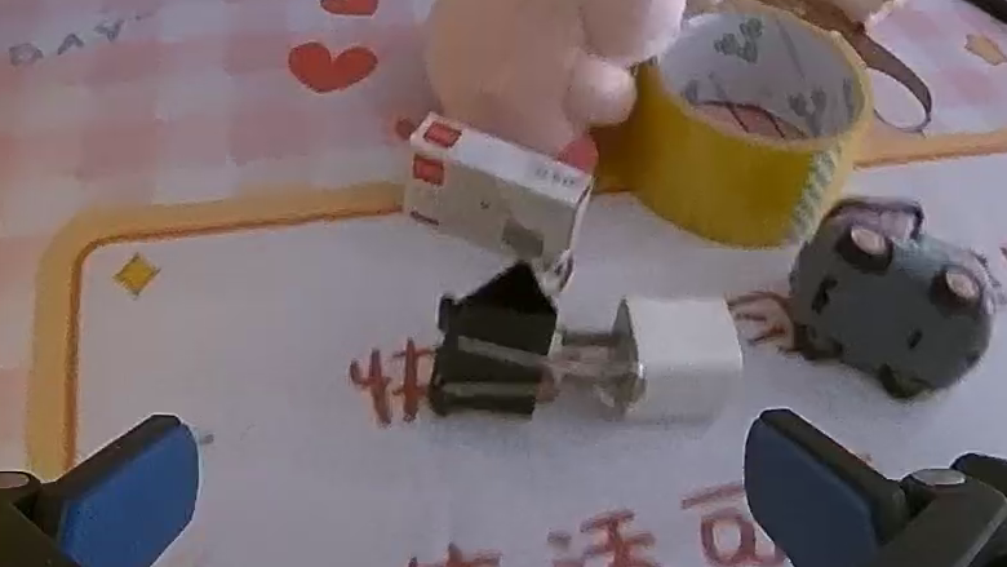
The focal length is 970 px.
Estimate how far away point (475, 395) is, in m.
0.239
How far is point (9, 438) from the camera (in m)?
0.220
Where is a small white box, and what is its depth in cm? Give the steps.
Position in the image: (501, 200)
Edges: (410, 159), (578, 226)
Size in pixels = √((578 − 410)² + (226 − 159)²) = 181 px
Physical size ≈ 5.2 cm
Distance = focal length × physical size ÷ size in pixels = 970 × 5.2 ÷ 181 = 27.9 cm
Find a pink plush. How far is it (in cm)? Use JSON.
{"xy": [579, 0], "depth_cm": 27.6}
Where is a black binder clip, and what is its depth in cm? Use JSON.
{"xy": [495, 355], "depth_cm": 22.9}
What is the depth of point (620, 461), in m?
0.237
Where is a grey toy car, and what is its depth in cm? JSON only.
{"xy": [895, 304], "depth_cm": 24.9}
